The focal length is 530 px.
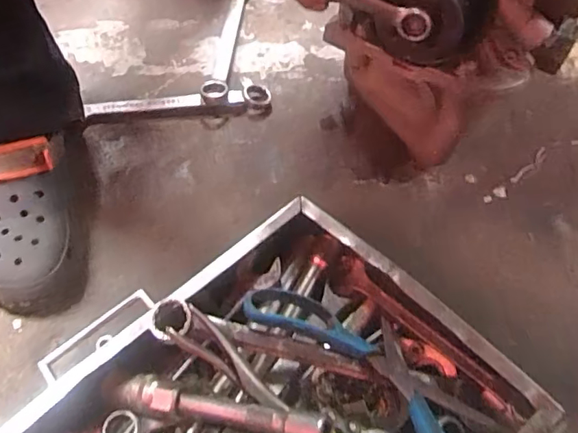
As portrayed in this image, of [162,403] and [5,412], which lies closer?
[162,403]

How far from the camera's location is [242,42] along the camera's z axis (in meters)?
0.727

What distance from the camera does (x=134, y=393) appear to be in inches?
14.96

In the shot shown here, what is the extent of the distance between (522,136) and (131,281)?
476mm

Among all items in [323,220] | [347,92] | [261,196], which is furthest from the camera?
[347,92]

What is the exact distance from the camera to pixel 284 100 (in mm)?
664

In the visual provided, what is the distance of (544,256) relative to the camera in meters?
0.566

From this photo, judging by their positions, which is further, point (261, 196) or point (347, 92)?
point (347, 92)

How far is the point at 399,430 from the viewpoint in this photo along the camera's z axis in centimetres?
37.8

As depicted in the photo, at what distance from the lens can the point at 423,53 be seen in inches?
17.41

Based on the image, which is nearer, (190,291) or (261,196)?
(190,291)

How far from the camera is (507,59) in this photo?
474mm

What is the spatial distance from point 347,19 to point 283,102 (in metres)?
0.153

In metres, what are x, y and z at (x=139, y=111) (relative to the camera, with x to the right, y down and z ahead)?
(-0.183, -0.129, 0.632)

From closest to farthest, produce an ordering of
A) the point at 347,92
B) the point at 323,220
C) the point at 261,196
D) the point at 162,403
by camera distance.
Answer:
the point at 162,403 < the point at 323,220 < the point at 261,196 < the point at 347,92

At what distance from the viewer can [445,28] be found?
41.1cm

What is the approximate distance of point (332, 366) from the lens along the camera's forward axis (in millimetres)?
389

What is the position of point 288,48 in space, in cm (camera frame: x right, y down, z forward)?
(-0.1, -22.8, 71.1)

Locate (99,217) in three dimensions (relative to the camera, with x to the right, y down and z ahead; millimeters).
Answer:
(-203, 1, 557)

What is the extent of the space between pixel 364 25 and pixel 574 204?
31.6 cm

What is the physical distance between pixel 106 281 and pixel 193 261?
0.286ft

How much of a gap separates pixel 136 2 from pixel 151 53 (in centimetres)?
10.6

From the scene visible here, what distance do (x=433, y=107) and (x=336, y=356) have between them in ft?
0.856
